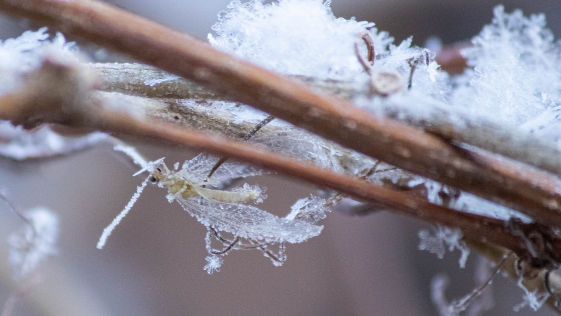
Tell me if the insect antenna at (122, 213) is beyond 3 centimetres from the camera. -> Yes
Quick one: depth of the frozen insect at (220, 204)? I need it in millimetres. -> Approximately 58 millimetres
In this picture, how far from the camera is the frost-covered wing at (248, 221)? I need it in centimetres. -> Approximately 6 centimetres
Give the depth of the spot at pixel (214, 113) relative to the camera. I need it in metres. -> Approximately 0.05 metres
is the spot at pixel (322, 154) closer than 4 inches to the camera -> Yes
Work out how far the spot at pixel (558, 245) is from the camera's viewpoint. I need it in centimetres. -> Approximately 5 centimetres
